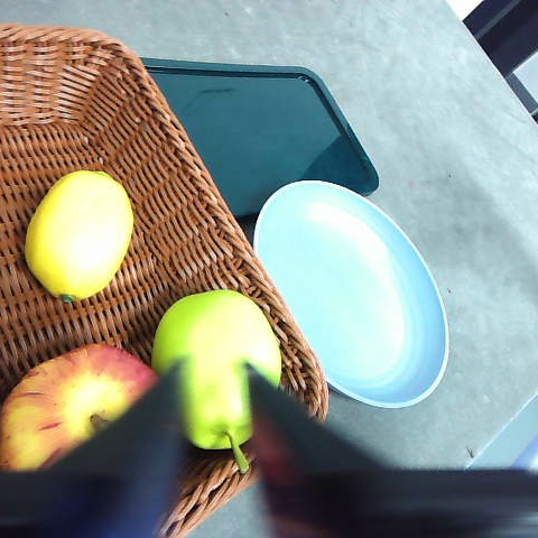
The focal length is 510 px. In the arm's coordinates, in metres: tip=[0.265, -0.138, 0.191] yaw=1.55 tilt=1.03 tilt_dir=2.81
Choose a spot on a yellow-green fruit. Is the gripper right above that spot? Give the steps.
Yellow-green fruit: pixel (216, 337)
Going straight down, the gripper lands at: (56, 508)
Error right in the picture ≈ 0.051 m
Error up in the picture ≈ 0.069 m
Picture right, in the arm's axes = (cos(yaw), sin(yaw)) = (cos(1.55), sin(1.55)) = (0.021, 1.000)
Picture up, in the arm's axes = (-sin(yaw), cos(yaw)) = (-1.000, 0.021)
Move = error right × picture right + error up × picture up = 0.051 × (0.021, 1.000) + 0.069 × (-1.000, 0.021) = (-0.068, 0.052) m
New position = tip + move = (0.265, -0.138) + (-0.068, 0.052) = (0.197, -0.086) m
Distance to move = √((-0.068)² + 0.052²) = 0.086 m
Lined up (within 0.02 m)? 0.086 ≥ 0.02, so no
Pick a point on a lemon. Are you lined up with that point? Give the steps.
Lemon: pixel (77, 233)
Going straight down, the gripper lands at: (56, 508)
Error right in the picture ≈ -0.022 m, ignoring height (the point only appears right of the landing spot because of the viewpoint)
Error up in the picture ≈ 0.120 m
Picture right, in the arm's axes = (cos(yaw), sin(yaw)) = (cos(1.55), sin(1.55)) = (0.021, 1.000)
Picture up, in the arm's axes = (-sin(yaw), cos(yaw)) = (-1.000, 0.021)
Move = error right × picture right + error up × picture up = -0.022 × (0.021, 1.000) + 0.120 × (-1.000, 0.021) = (-0.120, -0.019) m
New position = tip + move = (0.265, -0.138) + (-0.120, -0.019) = (0.145, -0.157) m
Distance to move = √((-0.120)² + (-0.019)²) = 0.121 m
Lined up (within 0.02 m)? 0.121 ≥ 0.02, so no
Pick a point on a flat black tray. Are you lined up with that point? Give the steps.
Flat black tray: pixel (262, 123)
Going straight down, the gripper lands at: (56, 508)
Error right in the picture ≈ 0.135 m
Error up in the picture ≈ 0.340 m
Picture right, in the arm's axes = (cos(yaw), sin(yaw)) = (cos(1.55), sin(1.55)) = (0.021, 1.000)
Picture up, in the arm's axes = (-sin(yaw), cos(yaw)) = (-1.000, 0.021)
Move = error right × picture right + error up × picture up = 0.135 × (0.021, 1.000) + 0.340 × (-1.000, 0.021) = (-0.337, 0.142) m
New position = tip + move = (0.265, -0.138) + (-0.337, 0.142) = (-0.072, 0.004) m
Distance to move = √((-0.337)² + 0.142²) = 0.366 m
Lined up (within 0.02 m)? 0.366 ≥ 0.02, so no
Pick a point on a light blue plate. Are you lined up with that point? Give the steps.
Light blue plate: pixel (351, 291)
Going straight down, the gripper lands at: (56, 508)
Error right in the picture ≈ 0.221 m
Error up in the picture ≈ 0.184 m
Picture right, in the arm's axes = (cos(yaw), sin(yaw)) = (cos(1.55), sin(1.55)) = (0.021, 1.000)
Picture up, in the arm's axes = (-sin(yaw), cos(yaw)) = (-1.000, 0.021)
Move = error right × picture right + error up × picture up = 0.221 × (0.021, 1.000) + 0.184 × (-1.000, 0.021) = (-0.179, 0.225) m
New position = tip + move = (0.265, -0.138) + (-0.179, 0.225) = (0.086, 0.087) m
Distance to move = √((-0.179)² + 0.225²) = 0.288 m
Lined up (within 0.02 m)? 0.288 ≥ 0.02, so no
